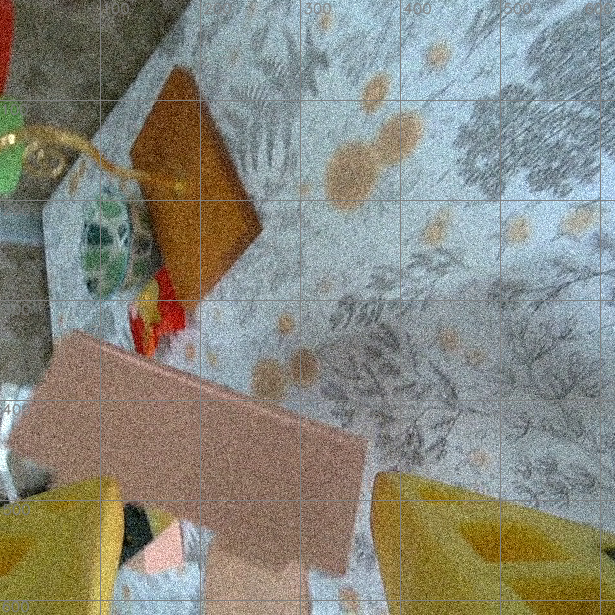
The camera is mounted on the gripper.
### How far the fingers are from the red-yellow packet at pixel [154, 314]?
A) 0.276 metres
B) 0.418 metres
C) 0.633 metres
B)

